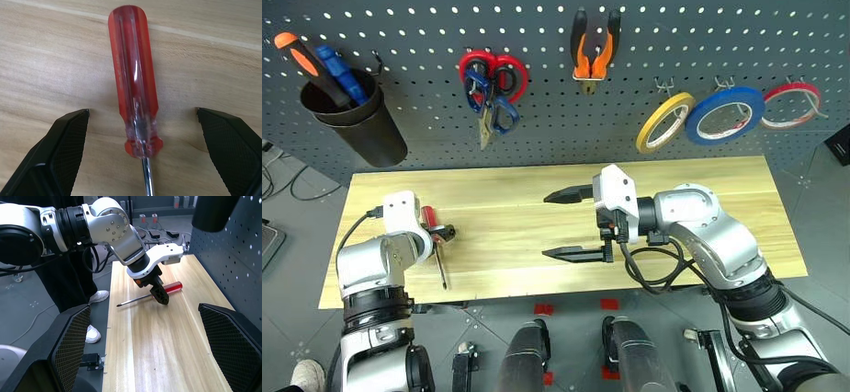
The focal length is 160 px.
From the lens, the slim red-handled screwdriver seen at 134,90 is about 3.6 inches away.
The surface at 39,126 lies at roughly 4.3 inches from the camera.
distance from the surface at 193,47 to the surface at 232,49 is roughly 1.0 inches
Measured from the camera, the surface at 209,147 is 3.4 inches away.
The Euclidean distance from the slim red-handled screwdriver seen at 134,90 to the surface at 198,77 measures 1.8 inches.
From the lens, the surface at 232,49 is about 4.1 inches away.
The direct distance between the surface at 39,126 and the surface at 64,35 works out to 2.5 inches.
